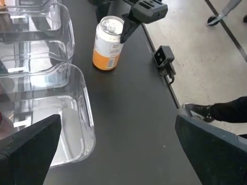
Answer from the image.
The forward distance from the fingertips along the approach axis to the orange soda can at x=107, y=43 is 0.263 m.
